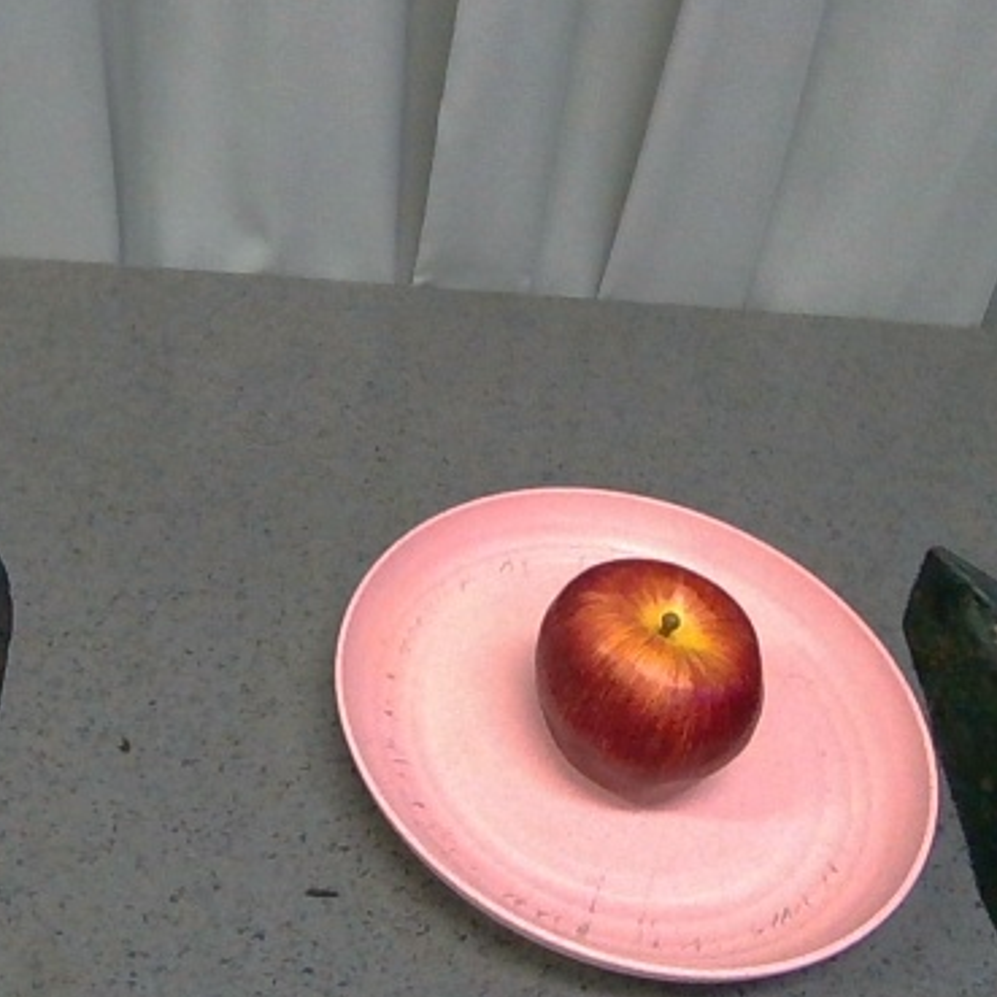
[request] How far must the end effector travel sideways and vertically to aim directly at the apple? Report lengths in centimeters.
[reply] Right: 9.3 cm and down: 19.8 cm.
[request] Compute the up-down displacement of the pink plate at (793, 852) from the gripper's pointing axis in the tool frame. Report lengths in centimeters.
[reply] Down: 26.9 cm.
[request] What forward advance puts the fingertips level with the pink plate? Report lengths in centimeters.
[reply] About 16.8 cm.
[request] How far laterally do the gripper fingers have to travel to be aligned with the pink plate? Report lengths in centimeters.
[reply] Right: 14.8 cm.
